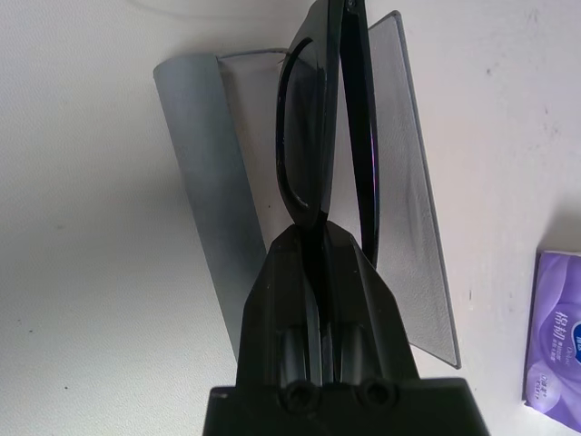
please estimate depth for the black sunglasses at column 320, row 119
11 cm
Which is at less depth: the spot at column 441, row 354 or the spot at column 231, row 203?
the spot at column 231, row 203
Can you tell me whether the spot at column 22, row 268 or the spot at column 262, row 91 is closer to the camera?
the spot at column 22, row 268
